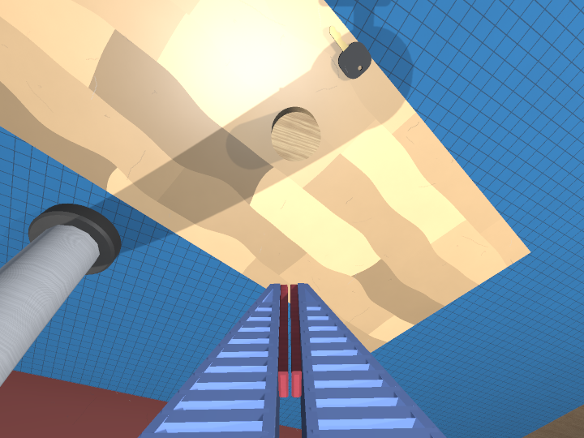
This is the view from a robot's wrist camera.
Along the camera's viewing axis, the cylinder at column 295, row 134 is 0.278 metres out.
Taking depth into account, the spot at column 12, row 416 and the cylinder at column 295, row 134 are 0.579 metres apart.
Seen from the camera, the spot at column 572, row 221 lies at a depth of 0.378 metres.
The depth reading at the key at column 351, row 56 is 0.265 metres.
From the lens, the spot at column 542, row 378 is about 0.571 metres away.
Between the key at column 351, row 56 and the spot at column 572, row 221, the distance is 0.356 metres.
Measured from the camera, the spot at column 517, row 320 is 0.477 metres away.
